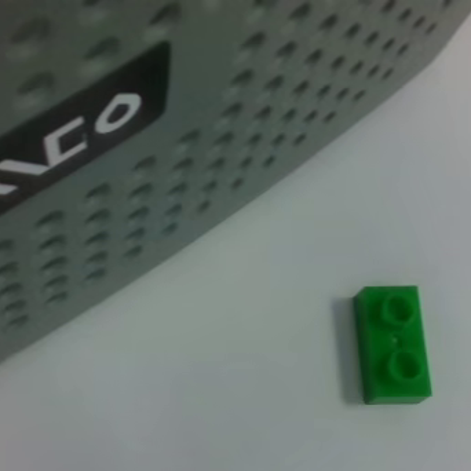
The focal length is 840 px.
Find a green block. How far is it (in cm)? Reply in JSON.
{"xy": [389, 343], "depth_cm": 23.3}
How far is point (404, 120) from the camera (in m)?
0.266
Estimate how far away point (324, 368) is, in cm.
24.0
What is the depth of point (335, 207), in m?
0.255
